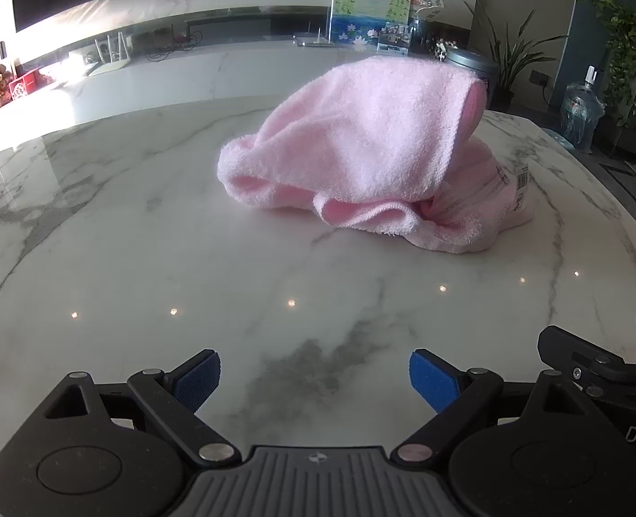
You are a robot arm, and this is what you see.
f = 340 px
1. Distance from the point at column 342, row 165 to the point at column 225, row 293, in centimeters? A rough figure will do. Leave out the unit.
12
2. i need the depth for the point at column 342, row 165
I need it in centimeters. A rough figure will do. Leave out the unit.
23
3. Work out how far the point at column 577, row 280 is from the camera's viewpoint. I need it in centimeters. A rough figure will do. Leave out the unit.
24
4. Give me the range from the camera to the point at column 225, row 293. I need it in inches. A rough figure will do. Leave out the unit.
8
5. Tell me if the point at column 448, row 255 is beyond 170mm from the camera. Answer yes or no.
Yes
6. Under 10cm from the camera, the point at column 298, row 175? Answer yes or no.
No
